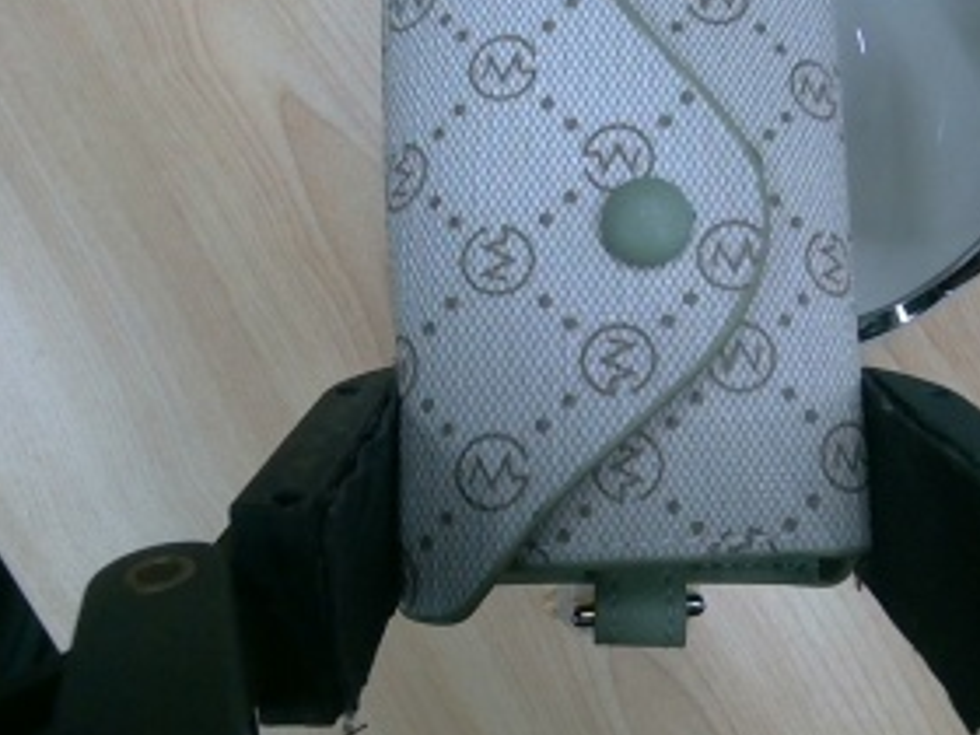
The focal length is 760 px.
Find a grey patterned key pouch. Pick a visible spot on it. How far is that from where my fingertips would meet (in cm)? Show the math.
Where the fingertips would meet: at (629, 414), depth ~ 11.2 cm
Grey patterned key pouch: at (617, 197), depth ~ 8.4 cm
Forward = object depth - fingertip depth = 8.4 - 11.2 = -2.8 cm
Right of the fingertips ~ -0.4 cm
Down from the fingertips ~ -2.5 cm
Total distance = sqrt(forward**2 + right**2 + down**2) = sqrt((-2.8)**2 + (-0.4)**2 + (-2.5)**2) = 3.8 cm
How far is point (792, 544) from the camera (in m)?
0.084
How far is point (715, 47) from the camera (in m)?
0.087
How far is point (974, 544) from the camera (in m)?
0.072
